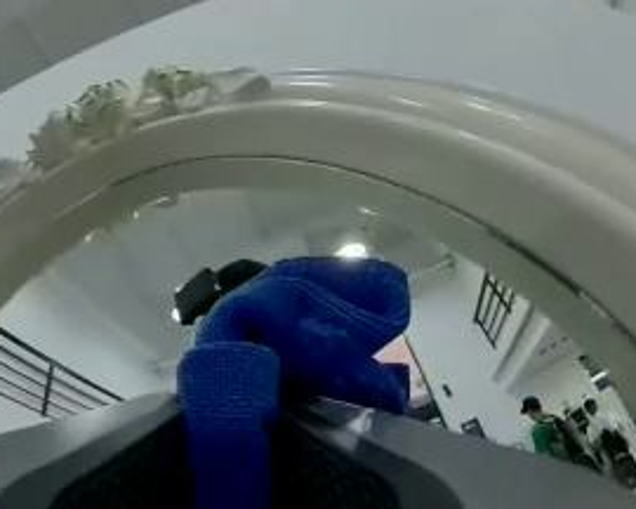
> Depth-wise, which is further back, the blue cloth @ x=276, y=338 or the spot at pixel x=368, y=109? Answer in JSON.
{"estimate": "spot at pixel x=368, y=109"}
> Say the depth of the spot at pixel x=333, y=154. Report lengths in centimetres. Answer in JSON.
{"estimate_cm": 18.1}
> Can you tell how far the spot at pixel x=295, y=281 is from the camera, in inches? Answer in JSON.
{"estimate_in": 4.2}
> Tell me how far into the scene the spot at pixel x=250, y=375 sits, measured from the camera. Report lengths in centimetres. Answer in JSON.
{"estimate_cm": 9.2}
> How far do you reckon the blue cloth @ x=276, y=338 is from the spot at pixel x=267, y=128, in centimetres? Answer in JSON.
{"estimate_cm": 13.1}
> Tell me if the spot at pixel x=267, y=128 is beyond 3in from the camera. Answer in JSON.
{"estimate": true}
